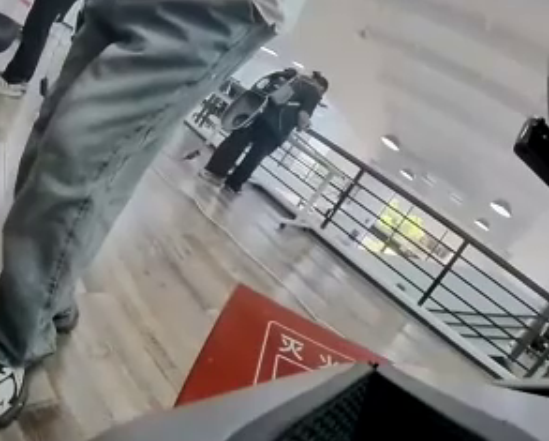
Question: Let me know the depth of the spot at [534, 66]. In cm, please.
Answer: 225

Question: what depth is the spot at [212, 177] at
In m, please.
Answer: 2.75

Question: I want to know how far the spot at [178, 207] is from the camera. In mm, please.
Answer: 1818

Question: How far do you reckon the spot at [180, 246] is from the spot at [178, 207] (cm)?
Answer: 47

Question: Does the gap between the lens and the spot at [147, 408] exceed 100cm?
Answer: No

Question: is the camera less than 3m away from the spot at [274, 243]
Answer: Yes

